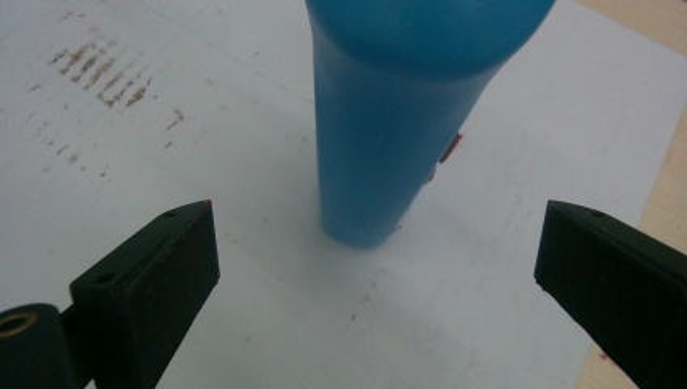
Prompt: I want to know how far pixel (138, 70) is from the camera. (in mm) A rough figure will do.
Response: 240

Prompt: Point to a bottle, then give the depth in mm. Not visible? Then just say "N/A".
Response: (397, 138), 85 mm

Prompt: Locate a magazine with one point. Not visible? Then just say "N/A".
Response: N/A

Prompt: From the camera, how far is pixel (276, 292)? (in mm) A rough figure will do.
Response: 194

